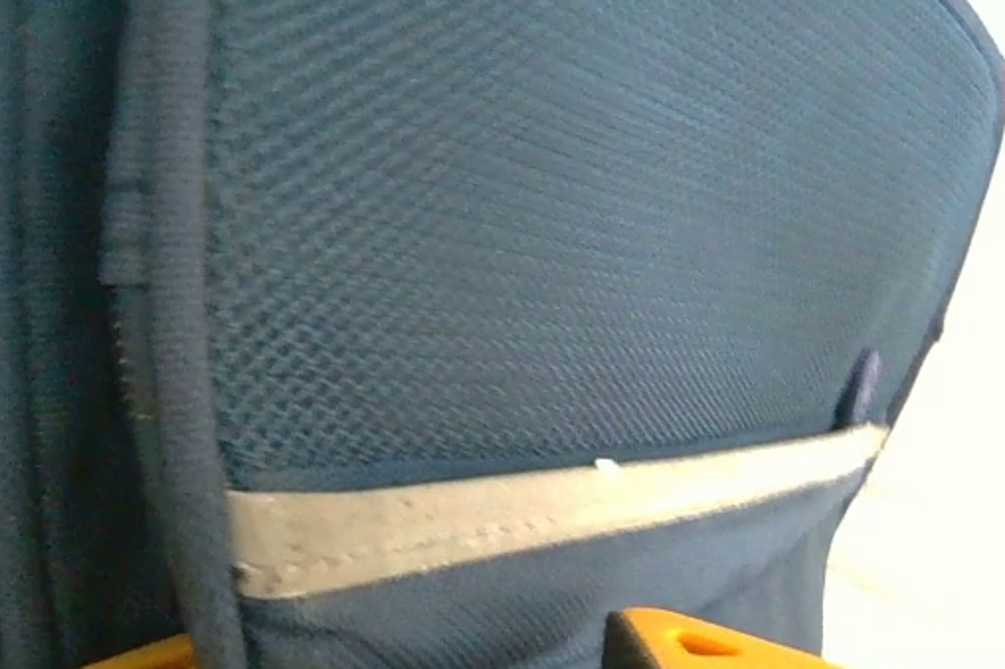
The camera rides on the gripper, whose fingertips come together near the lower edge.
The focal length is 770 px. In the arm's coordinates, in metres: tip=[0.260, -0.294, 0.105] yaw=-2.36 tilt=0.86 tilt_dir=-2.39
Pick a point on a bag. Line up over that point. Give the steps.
Bag: pixel (368, 291)
Spot straight below the gripper: (431, 648)
Error right in the picture ≈ -0.004 m
Error up in the picture ≈ 0.046 m
Picture right, in the arm's axes = (cos(yaw), sin(yaw)) = (cos(-2.36), sin(-2.36)) = (-0.710, -0.704)
Picture up, in the arm's axes = (-sin(yaw), cos(yaw)) = (0.704, -0.710)
Move = error right × picture right + error up × picture up = -0.004 × (-0.710, -0.704) + 0.046 × (0.704, -0.710) = (0.035, -0.030) m
Target = tip + move = (0.260, -0.294) + (0.035, -0.030) = (0.295, -0.324) m
Distance to move = √(0.035² + (-0.030)²) = 0.046 m
Lined up already (within 0.02 m)? 0.046 ≥ 0.02, so no
